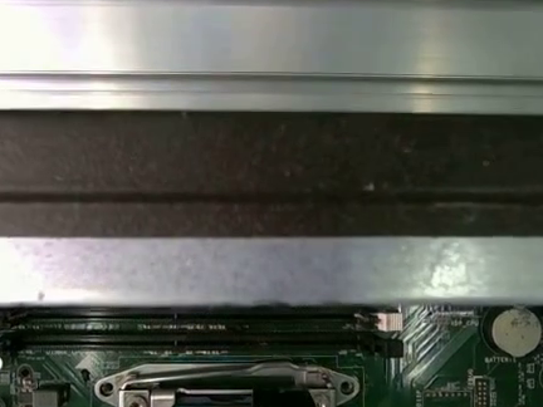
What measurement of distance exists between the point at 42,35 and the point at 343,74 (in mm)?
135

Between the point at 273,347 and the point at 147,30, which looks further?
the point at 147,30

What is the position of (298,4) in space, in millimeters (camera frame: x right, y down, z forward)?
(12, -89, 224)

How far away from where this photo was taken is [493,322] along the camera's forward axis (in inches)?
7.71

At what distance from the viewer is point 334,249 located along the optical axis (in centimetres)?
4.8

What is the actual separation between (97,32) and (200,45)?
46 mm

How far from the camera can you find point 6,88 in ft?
0.72

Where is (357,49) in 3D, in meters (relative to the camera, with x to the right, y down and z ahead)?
(0.038, -0.069, 0.226)

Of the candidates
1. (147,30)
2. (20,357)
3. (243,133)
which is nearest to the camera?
(243,133)

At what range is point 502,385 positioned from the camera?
0.20m

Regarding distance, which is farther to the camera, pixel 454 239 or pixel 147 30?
pixel 147 30

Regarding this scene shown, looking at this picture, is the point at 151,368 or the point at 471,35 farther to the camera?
the point at 471,35

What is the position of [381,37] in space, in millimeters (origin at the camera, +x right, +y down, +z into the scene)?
(49, -74, 226)

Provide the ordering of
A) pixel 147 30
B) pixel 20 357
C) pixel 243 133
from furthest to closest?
1. pixel 147 30
2. pixel 20 357
3. pixel 243 133

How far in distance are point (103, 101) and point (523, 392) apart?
21.6cm

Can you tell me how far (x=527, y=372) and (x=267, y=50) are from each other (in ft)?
0.57

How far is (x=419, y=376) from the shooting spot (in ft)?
0.65

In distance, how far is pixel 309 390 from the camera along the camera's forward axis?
0.19 meters

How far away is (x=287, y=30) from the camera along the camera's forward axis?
22.4 centimetres

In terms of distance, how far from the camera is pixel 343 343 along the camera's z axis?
0.636 feet

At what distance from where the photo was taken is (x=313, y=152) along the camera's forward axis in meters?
0.05

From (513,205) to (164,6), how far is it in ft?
0.67

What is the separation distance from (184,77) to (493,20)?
14.1 centimetres
